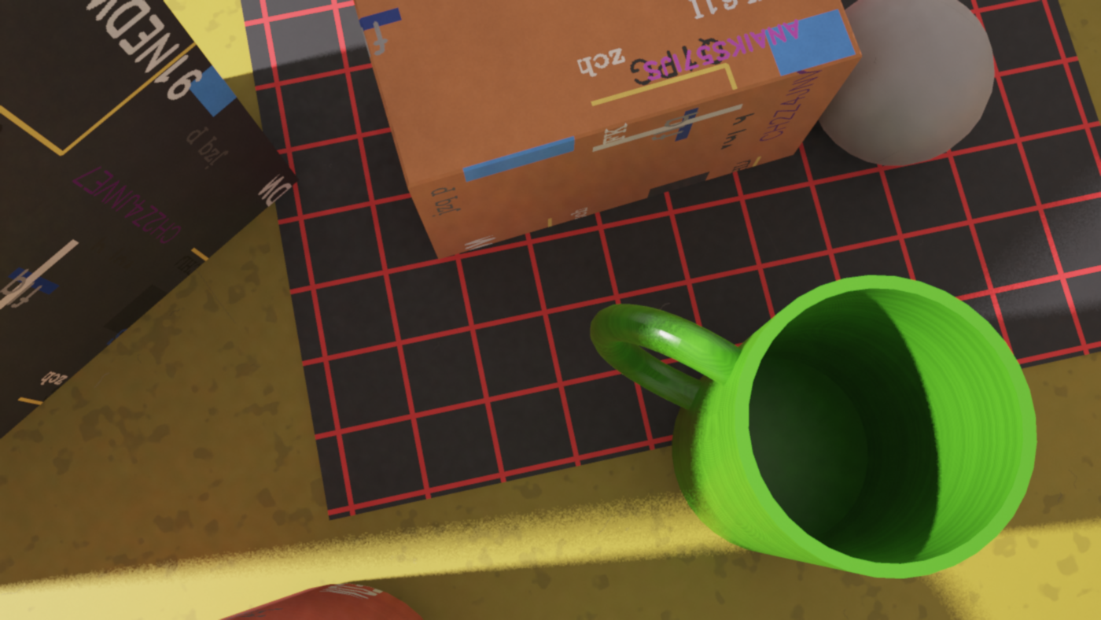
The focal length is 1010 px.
**Need to know the nearer one: the point at x=421, y=134 or the mug at pixel x=843, y=425.**
The point at x=421, y=134

**How long would a straight line from the ball at pixel x=911, y=81 to the point at x=930, y=27 be?**
1.7 centimeters

**I need the depth offset of the ball at pixel x=911, y=81 relative to the point at x=961, y=436, please.**
4.7 centimeters

**The point at x=443, y=504 — depth?**
33.1 centimeters

**Please report the distance between the lens and the point at x=955, y=243.**
34.7 centimeters

**What's the depth of the point at x=1050, y=516 in this frame?**
33.1 centimeters

**Depth-wise, which is further back, the point at x=930, y=27 or the point at x=382, y=208?**
The point at x=382, y=208

**Determine the distance from the point at x=421, y=134 to the point at x=961, y=436.**
16.0 centimeters

